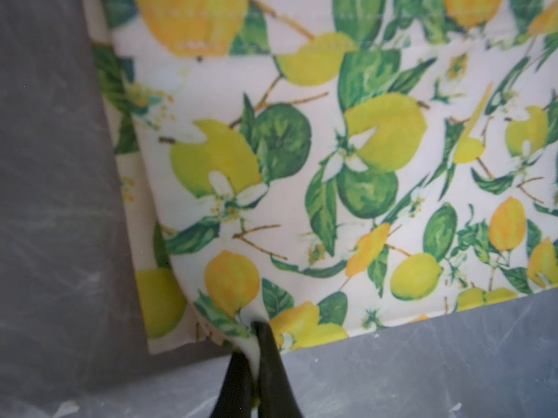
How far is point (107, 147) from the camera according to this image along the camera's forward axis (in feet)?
0.199

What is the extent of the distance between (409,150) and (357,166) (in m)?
0.022

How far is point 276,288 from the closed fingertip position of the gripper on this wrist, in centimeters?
2.3

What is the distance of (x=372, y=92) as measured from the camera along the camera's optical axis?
0.080 metres

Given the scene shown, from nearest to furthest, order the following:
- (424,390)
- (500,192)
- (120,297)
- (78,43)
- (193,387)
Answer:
(78,43)
(120,297)
(193,387)
(500,192)
(424,390)

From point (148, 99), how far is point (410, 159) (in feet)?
0.302

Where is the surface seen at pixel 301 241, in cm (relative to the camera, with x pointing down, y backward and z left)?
(1.1, -8.9, -0.8)

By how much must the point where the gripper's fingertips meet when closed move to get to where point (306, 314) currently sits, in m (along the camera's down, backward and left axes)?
(-0.009, -0.004, -0.021)

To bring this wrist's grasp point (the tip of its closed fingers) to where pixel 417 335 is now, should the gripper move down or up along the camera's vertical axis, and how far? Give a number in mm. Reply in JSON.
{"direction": "down", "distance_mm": 20}

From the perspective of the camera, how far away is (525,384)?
23.4 centimetres

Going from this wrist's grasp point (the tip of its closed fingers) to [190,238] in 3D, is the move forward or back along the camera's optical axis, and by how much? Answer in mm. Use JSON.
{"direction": "back", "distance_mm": 20}

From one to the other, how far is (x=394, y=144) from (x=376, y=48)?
0.031 metres

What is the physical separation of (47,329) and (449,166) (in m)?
0.154

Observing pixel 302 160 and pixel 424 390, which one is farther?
pixel 424 390

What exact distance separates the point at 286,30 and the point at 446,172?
0.270 ft

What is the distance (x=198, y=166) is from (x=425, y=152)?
8.5cm

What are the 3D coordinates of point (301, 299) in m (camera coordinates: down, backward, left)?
(0.034, -0.096, -0.008)

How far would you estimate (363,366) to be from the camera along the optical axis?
0.441ft

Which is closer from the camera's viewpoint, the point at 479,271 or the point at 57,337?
the point at 57,337

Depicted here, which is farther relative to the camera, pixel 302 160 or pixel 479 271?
pixel 479 271

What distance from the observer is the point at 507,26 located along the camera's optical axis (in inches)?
3.53

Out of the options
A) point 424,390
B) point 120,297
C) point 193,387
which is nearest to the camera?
point 120,297

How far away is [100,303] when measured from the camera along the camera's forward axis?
0.233ft

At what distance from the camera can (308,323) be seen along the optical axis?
10.0 cm

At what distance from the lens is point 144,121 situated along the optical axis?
0.061 meters

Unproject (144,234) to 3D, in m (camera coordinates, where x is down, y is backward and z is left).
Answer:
(0.008, -0.070, 0.043)

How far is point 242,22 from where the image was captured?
2.41 inches
